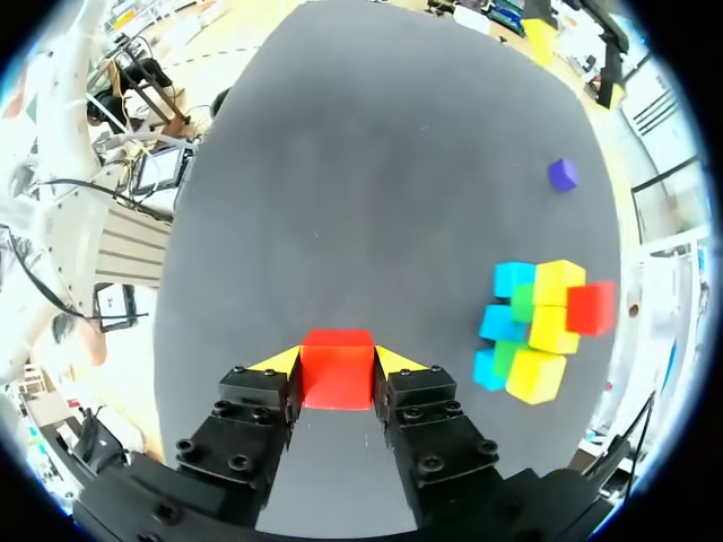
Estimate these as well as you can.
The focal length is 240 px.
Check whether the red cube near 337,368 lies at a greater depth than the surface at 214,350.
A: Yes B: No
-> B
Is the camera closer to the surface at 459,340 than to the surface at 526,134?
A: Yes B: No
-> A
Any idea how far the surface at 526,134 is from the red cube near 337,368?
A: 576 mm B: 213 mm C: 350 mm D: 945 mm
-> C
